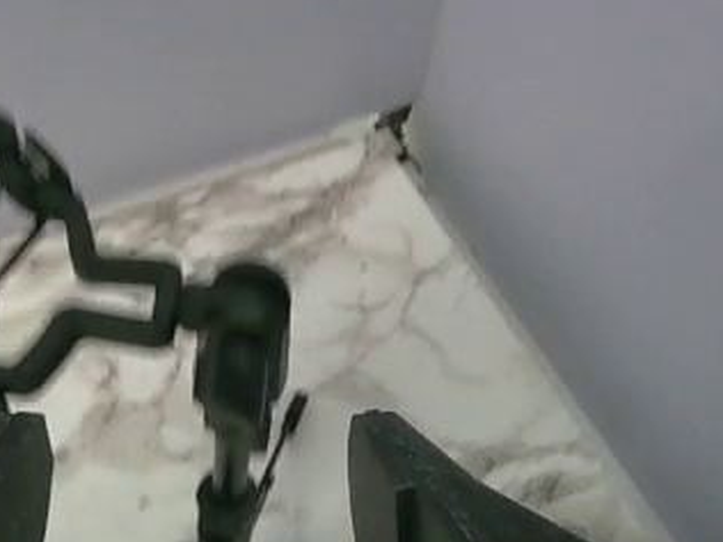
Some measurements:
**Question:** How far does the camera sit from the surface at (294, 44), in centimetres?
**Answer:** Around 50.6 cm.

**Question:** Estimate the camera's range to the surface at (612, 49). Give it in centimetres.
**Answer:** Around 44.3 cm.

**Question:** At what distance from the camera does the surface at (403, 271) appear, in centimetres?
**Answer:** Around 52.2 cm.

**Question:** Depth ordering question: the surface at (294, 58) in front of the surface at (623, 56) relative to the camera?
**Answer:** Nope.

**Question:** Tell me how far into the scene the surface at (316, 371) sits, measured from the camera. Give it in centimetres.
**Answer:** Around 47.6 cm.

**Question:** Guess how far the surface at (696, 161) is from the lens. Give it in centimetres.
**Answer:** Around 42.0 cm.

